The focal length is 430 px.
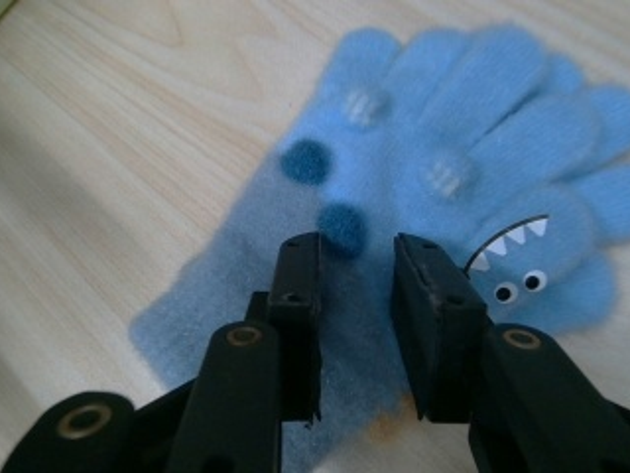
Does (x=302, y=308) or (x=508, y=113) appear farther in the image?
(x=508, y=113)

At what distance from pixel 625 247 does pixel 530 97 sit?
0.157 ft

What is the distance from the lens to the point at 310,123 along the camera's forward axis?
0.321 feet

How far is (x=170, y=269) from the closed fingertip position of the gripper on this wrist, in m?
0.067

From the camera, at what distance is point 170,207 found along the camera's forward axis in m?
0.149

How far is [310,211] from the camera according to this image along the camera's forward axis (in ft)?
0.295

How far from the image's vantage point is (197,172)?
0.150 metres

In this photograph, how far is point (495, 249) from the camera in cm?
9.5

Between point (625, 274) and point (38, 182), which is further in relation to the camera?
point (38, 182)

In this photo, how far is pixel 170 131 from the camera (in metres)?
0.155

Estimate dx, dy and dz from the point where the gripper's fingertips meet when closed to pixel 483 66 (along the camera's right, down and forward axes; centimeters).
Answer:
(3.7, -5.3, 0.3)

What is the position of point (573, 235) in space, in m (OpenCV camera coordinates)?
(0.064, 0.000, 0.105)

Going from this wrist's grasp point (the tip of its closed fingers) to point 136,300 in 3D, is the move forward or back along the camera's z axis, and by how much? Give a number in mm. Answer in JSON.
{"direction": "forward", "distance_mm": 33}

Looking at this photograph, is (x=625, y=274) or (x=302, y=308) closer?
(x=302, y=308)

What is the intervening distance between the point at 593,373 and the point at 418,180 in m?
0.072

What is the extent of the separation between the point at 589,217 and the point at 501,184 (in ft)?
0.080

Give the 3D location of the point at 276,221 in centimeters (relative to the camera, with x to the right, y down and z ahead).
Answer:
(-0.8, -0.3, 9.2)

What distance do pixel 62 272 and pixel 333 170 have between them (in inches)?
4.65

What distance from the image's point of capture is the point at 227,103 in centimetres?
15.2

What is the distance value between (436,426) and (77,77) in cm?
18.1

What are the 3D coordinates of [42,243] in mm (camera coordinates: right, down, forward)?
(-102, 3, 159)

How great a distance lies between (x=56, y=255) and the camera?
6.17 inches

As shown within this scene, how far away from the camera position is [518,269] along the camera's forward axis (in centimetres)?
10.3

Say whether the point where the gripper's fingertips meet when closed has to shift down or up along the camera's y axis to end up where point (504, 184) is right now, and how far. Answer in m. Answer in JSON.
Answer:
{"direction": "up", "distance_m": 0.020}

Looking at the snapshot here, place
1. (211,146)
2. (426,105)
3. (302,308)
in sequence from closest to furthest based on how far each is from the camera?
1. (302,308)
2. (426,105)
3. (211,146)

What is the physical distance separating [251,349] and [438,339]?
28 millimetres

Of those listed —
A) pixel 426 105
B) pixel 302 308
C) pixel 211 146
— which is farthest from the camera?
pixel 211 146
